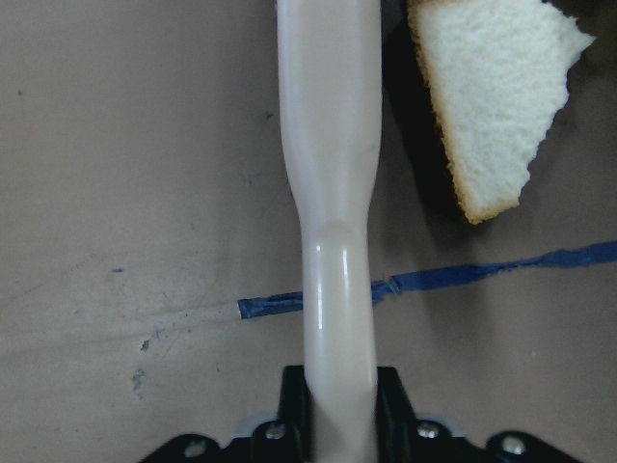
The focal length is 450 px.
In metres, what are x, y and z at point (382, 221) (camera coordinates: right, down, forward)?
(0.033, -0.005, 0.228)

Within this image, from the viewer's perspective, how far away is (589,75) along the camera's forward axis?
0.691ft

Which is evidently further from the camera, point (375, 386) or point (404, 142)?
point (404, 142)

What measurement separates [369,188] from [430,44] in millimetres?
95

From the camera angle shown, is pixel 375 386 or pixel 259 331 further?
pixel 259 331

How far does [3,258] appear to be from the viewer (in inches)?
10.00

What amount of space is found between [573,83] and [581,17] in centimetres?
3.0

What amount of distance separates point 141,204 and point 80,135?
5.0 cm

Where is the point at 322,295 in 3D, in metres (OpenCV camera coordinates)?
(0.002, 0.020, 0.140)

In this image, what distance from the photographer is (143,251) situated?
0.24 metres

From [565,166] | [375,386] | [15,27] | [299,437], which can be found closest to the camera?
[299,437]

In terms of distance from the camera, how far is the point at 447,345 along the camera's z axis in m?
0.23

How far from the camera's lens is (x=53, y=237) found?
249mm

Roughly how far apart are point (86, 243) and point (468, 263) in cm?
20.4

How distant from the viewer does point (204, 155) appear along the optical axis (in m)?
0.23

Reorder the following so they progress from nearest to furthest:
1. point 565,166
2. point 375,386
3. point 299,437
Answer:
point 299,437 < point 375,386 < point 565,166

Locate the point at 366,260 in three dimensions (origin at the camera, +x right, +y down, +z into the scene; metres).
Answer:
(0.016, 0.010, 0.147)

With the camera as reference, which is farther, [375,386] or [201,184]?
[201,184]

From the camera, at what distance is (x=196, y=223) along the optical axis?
23.9cm

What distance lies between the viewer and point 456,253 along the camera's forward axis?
0.741ft

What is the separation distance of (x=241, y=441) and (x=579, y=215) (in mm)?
191

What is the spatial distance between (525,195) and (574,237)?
31mm

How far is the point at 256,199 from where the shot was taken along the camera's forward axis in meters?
0.23
